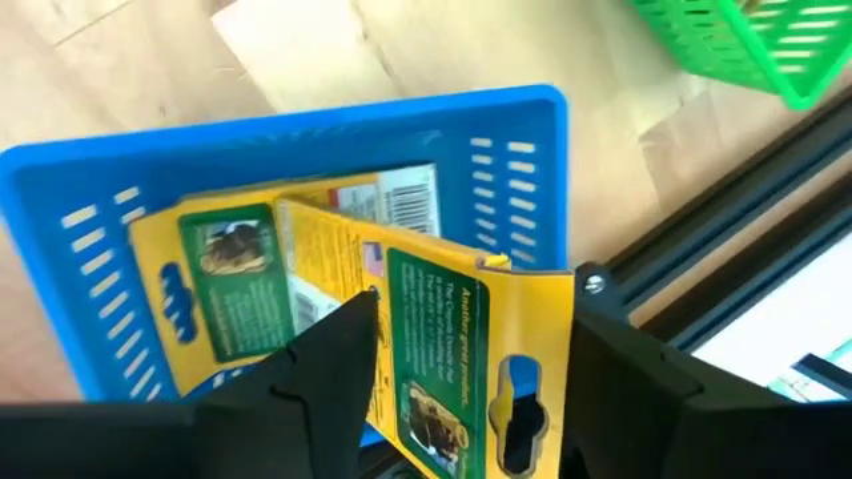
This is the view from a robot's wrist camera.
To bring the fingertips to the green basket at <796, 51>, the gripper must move 143 millimetres right, 66 millimetres up and 99 millimetres forward.
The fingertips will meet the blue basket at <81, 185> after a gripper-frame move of 105 millimetres left, 28 millimetres up and 20 millimetres forward.
